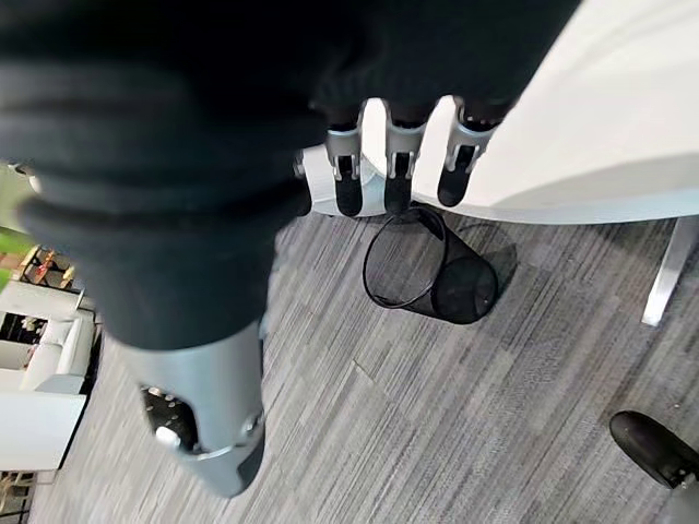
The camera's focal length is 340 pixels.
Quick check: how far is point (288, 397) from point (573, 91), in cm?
117.2 centimeters
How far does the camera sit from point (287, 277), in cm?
146.1 centimeters
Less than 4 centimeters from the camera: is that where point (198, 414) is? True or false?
false
